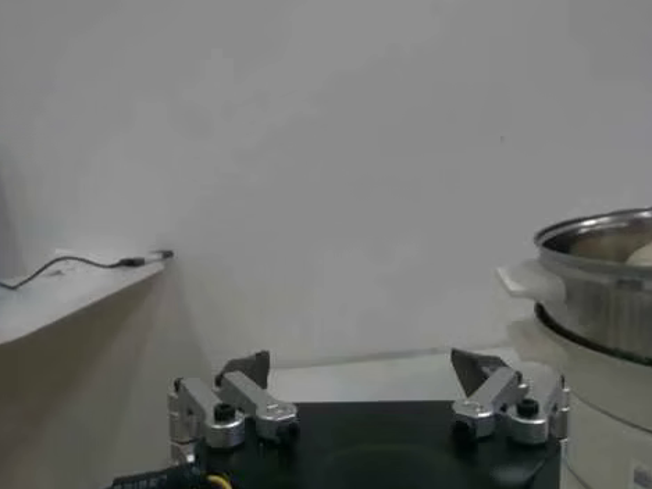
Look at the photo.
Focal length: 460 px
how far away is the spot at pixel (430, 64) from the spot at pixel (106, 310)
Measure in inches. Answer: 26.0 inches
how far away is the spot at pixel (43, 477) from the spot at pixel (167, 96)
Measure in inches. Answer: 28.9 inches
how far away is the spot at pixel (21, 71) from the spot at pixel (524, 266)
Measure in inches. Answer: 31.7 inches
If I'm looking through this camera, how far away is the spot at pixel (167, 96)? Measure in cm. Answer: 72.0 centimeters
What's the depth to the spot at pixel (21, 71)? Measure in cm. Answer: 74.4 centimeters
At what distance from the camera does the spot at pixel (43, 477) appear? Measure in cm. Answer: 85.4 centimeters
